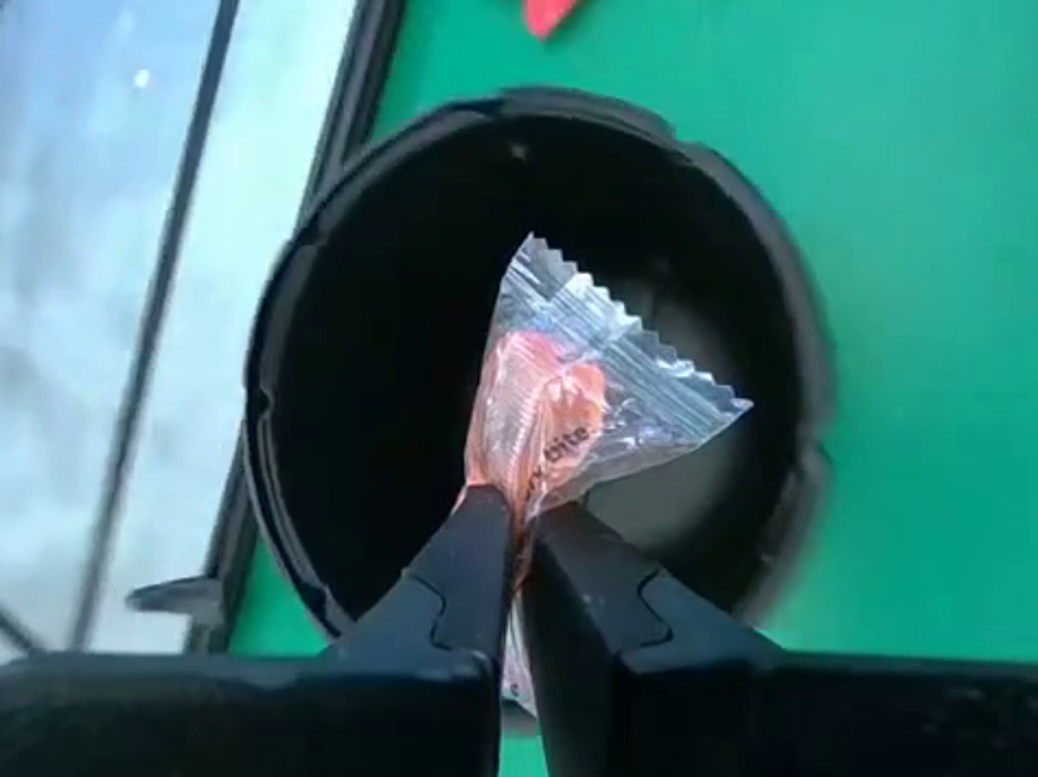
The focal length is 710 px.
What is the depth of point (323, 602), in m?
0.237
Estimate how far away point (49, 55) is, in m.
2.169
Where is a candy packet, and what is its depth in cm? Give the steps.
Position in the image: (598, 406)
Edge pixels: (503, 492), (638, 322)
Apparent size = sqrt((638 - 503)**2 + (492 - 322)**2) = 217 px
True size ~ 3.3 cm
Depth = focal length * true size / apparent size = 710 * 3.3 / 217 = 10.8 cm
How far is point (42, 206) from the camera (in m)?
2.142
